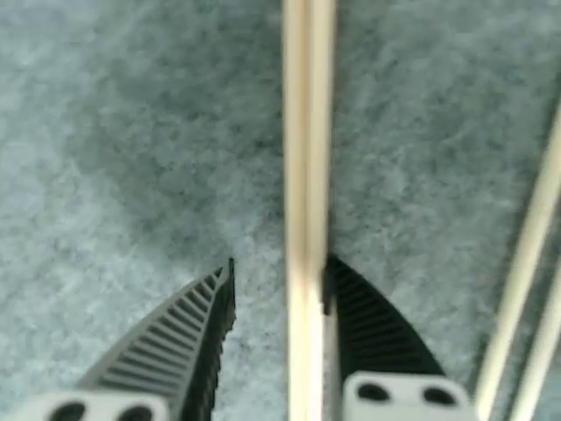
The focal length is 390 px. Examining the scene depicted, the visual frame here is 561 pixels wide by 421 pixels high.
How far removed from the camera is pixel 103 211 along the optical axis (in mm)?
130

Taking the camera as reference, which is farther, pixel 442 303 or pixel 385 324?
pixel 442 303

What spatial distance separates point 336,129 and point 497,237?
63mm

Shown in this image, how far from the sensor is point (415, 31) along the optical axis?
0.109 metres

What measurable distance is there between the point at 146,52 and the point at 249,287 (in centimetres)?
8.1

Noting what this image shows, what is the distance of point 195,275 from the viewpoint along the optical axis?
13.7 centimetres

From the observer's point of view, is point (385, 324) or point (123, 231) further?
point (123, 231)

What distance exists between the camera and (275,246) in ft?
0.435

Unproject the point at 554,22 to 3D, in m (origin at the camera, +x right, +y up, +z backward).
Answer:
(0.074, 0.051, -0.105)

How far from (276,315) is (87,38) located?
105 millimetres

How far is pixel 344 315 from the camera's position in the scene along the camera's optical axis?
0.100 meters

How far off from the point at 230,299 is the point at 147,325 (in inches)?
1.09

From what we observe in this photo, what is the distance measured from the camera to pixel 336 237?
0.130 m

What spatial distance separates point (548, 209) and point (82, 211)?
14.6 centimetres

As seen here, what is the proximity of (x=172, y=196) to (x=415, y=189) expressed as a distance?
0.252 feet

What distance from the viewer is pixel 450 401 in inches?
2.90

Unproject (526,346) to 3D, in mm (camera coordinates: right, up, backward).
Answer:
(87, -47, -139)

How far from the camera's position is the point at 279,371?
0.148 meters

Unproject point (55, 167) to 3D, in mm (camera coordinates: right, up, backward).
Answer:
(-71, 14, -126)

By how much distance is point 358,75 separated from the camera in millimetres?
114
